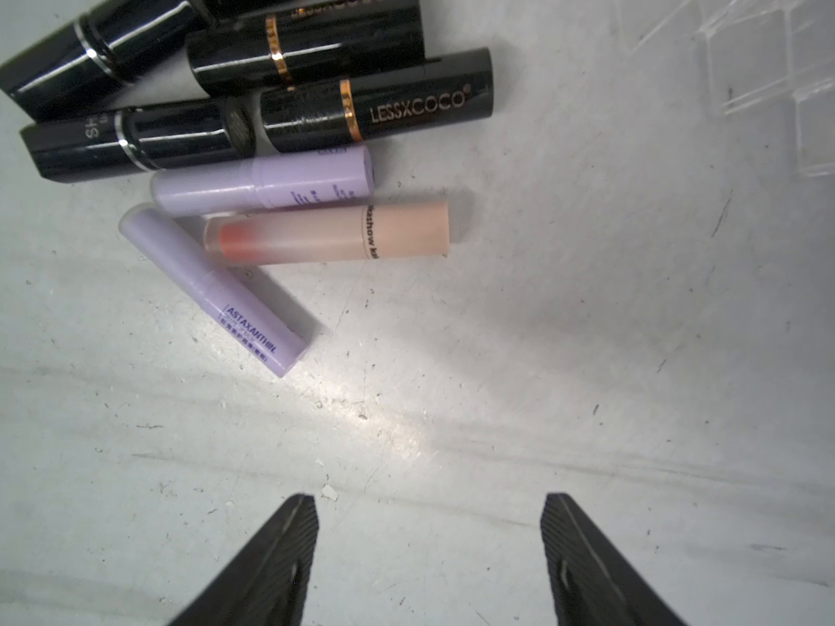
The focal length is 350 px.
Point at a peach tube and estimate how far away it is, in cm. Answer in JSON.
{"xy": [329, 232], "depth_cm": 13.2}
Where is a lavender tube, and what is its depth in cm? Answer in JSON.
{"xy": [217, 293], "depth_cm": 13.8}
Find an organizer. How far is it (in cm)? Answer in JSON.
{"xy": [808, 91], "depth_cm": 12.6}
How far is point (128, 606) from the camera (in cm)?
19.1
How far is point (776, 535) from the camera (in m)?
0.163
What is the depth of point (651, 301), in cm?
14.4
